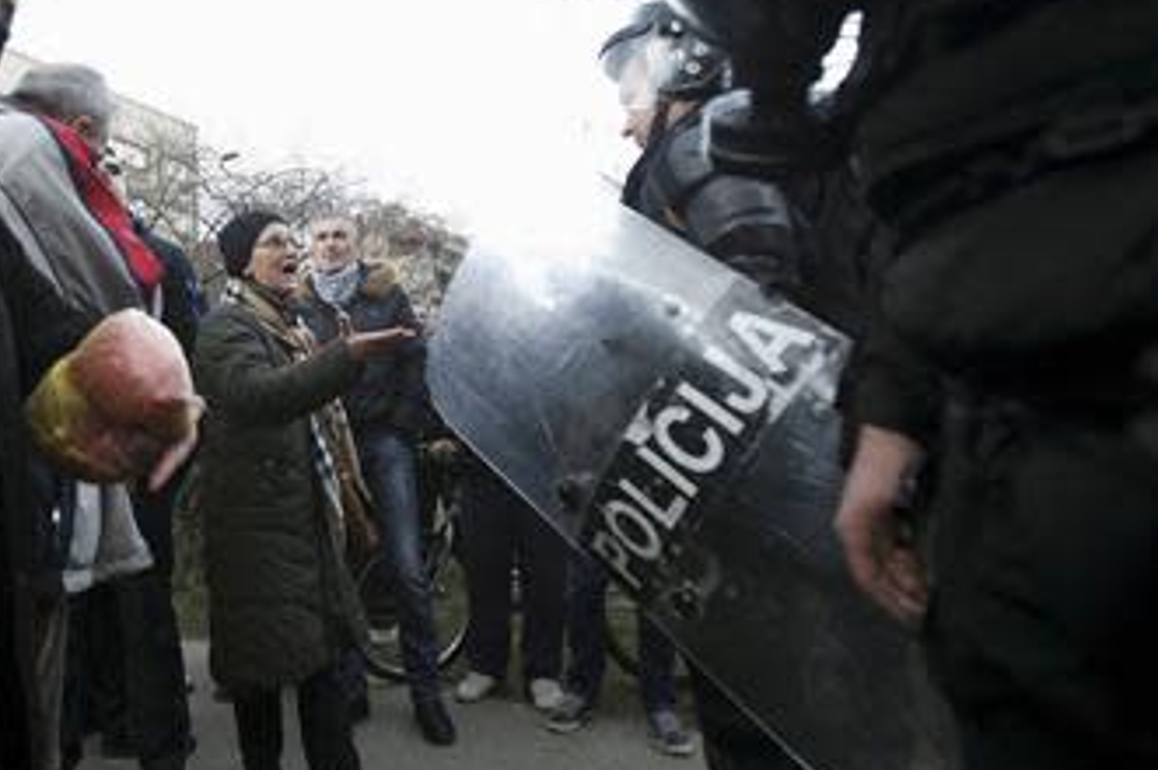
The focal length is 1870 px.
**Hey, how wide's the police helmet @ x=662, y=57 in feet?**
Approximately 0.8 ft

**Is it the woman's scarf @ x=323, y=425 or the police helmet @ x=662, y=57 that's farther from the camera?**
The woman's scarf

